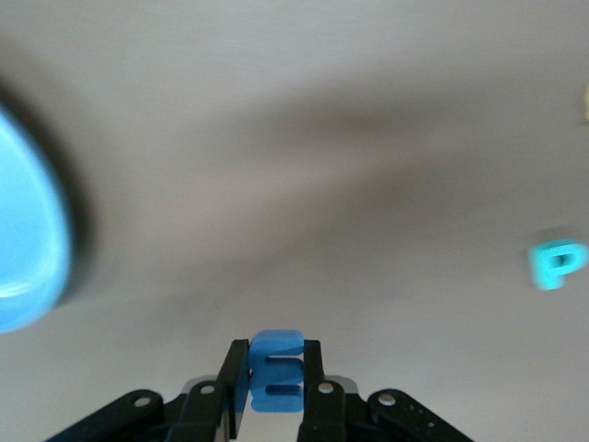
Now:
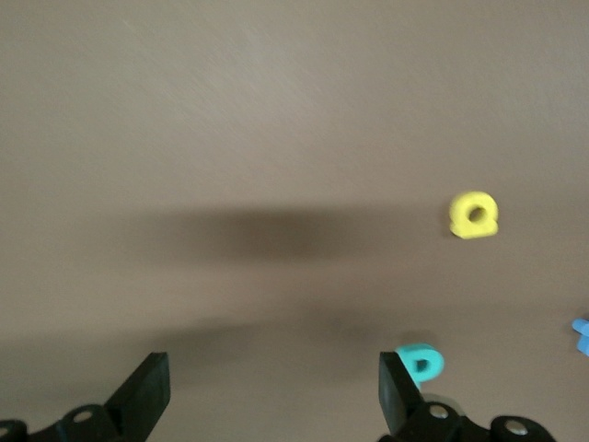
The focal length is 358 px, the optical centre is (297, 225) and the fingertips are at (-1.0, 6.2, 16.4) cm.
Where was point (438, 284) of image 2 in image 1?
[576, 177]
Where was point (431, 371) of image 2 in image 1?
[575, 263]
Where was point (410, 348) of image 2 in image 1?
[547, 245]
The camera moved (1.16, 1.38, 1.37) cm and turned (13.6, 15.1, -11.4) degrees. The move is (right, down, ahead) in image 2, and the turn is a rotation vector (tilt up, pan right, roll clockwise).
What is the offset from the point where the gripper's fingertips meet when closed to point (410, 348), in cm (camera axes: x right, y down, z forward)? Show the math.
In image 1: (547, 245)
Lens distortion: small
With the camera's turn undone = (547, 245) rotated by (-13.6, -15.1, 11.4) degrees = (420, 362)
Parallax in y = 362 − 348 = 14 px
Pixels from centre = 362 − 225 = 137 px
Depth = (focal length × move down − pixels from centre × move ahead) ÷ parallax = (358 × 1.38 − 137 × 1.37) ÷ 14 = (494.04 − 187.69) ÷ 14 = 306.35 ÷ 14 = 21.9 cm
Right of the camera = (x − centre x) × depth ÷ focal length = (410 − 297) × 21.9 ÷ 358 = 6.9 cm
Down from the camera = (y − centre y) × depth ÷ focal length = (348 − 225) × 21.9 ÷ 358 = 7.5 cm
From the fingertips = (right, down, depth) − fingertips = (6.9, 7.5, 21.9) − (-1.0, 6.2, 16.4) = (7.9, 1.3, 5.5) cm
Between the fingers? no
